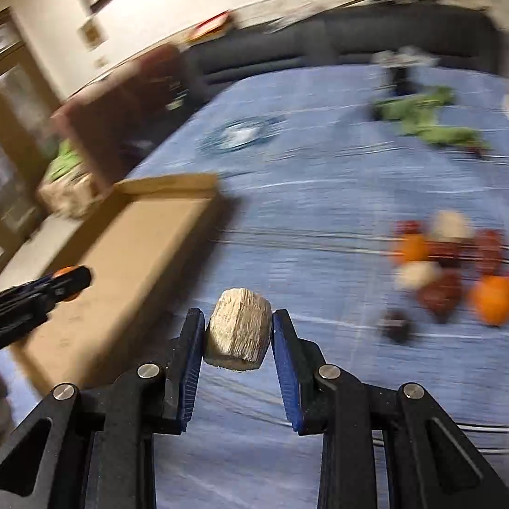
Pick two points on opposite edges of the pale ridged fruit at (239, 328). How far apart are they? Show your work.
Physical span ≈ 3.4 cm
Edges: (230, 370), (249, 289)
Span in the image = √((249 − 230)² + (370 − 289)²) = 83 px
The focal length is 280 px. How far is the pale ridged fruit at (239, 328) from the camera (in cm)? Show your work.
Distance = focal length × physical span ÷ span in the image = 280 × 3.4 ÷ 83 = 11.5 cm
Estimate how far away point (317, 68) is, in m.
0.578
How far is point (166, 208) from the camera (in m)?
0.380
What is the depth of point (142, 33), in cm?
163.5
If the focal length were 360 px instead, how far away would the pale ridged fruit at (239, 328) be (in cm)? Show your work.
Distance = focal length × physical span ÷ span in the image = 360 × 3.4 ÷ 83 = 14.7 cm
